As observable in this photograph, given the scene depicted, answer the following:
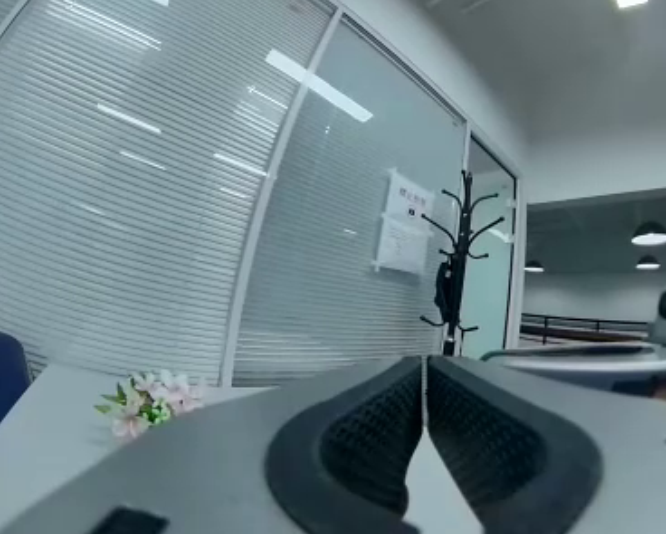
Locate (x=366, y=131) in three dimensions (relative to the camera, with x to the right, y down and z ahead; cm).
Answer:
(12.5, -59.6, 110.0)

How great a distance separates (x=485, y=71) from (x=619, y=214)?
10.465ft

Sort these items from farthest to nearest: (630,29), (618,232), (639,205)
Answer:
1. (618,232)
2. (639,205)
3. (630,29)

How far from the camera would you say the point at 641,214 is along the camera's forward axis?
216.7 centimetres

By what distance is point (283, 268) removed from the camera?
98.3 cm

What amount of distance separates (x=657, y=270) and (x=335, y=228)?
5.091 metres

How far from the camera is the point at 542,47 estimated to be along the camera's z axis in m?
1.463

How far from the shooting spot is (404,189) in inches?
47.69

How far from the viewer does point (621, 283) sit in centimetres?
285.6

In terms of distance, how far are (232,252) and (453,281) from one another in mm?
834

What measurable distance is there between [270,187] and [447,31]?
167.2 centimetres

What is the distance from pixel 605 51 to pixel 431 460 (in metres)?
3.312

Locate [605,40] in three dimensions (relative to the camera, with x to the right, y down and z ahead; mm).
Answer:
(2298, -1984, 1051)

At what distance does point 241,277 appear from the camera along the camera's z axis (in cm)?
89.6

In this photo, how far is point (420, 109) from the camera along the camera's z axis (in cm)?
125.8

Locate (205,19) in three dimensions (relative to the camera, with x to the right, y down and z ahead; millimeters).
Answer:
(-520, -817, 724)

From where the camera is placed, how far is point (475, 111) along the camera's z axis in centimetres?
149.0

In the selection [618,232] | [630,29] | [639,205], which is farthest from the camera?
[618,232]

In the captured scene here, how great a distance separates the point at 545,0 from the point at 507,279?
243.5 centimetres

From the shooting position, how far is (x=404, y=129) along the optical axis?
120.6cm

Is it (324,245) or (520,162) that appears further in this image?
(520,162)

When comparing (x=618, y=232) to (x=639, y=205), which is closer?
(x=639, y=205)

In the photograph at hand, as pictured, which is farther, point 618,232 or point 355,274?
point 618,232
